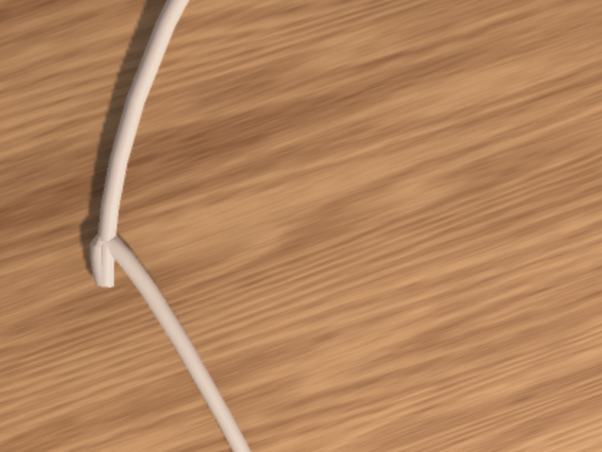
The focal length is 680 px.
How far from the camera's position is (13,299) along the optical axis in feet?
0.751

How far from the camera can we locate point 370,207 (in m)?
0.229

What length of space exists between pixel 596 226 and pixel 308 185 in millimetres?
103

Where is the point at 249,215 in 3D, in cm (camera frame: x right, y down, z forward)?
(-1.7, -0.3, 22.7)

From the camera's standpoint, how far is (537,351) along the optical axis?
9.62 inches

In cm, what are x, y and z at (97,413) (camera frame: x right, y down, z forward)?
(-7.1, 6.6, 23.9)

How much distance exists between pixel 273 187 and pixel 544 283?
0.337 ft

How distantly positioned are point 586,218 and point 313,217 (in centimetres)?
9.6

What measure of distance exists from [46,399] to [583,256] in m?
0.195

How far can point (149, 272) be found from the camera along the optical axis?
0.753ft

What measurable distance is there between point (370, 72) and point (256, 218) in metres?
0.061

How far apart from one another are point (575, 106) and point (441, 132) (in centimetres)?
4.7

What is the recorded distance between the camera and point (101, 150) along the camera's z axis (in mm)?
220

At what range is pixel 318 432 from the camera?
246mm

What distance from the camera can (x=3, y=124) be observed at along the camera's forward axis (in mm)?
217

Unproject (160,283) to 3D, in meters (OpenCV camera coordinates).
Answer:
(-0.047, 0.020, 0.231)

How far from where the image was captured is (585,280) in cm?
24.0

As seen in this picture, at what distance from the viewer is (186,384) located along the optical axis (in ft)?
0.784
